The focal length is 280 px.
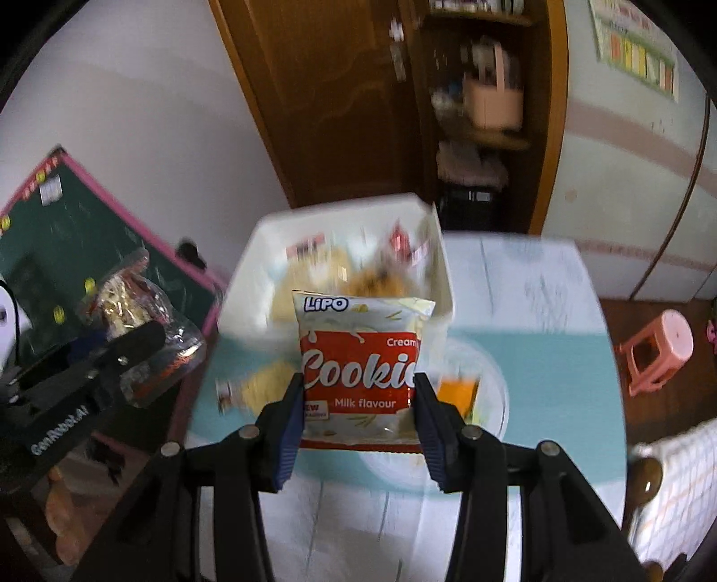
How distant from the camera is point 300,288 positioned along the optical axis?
0.42 metres

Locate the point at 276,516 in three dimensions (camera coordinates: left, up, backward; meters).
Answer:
(0.105, -0.262, -0.259)

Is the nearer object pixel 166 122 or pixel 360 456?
pixel 360 456

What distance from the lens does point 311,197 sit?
1.59 meters

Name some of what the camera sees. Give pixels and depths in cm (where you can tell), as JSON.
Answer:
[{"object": "white bin", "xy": [251, 273], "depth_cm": 43.4}, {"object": "yellow cracker pack", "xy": [265, 385], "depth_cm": 33.6}, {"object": "orange-ended bar", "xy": [457, 390], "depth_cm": 28.3}, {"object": "pink stool", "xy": [659, 349]}, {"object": "teal table mat", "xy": [538, 358], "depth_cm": 31.1}]

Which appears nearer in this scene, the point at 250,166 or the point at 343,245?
the point at 343,245

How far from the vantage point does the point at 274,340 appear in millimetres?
346

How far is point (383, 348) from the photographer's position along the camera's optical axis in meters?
0.11

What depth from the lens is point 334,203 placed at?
63.40 inches

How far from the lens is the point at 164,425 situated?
485mm

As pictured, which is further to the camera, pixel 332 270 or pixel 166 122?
pixel 166 122

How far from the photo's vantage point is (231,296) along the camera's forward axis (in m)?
0.38

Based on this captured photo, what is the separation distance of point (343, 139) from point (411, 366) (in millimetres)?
1457

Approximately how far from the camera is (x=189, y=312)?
0.61 meters

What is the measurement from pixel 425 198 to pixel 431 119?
47.6cm

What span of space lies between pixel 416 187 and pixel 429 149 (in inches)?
10.34

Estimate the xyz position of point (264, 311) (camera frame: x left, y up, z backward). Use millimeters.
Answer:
(162, -5, -451)

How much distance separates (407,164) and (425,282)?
1.20m
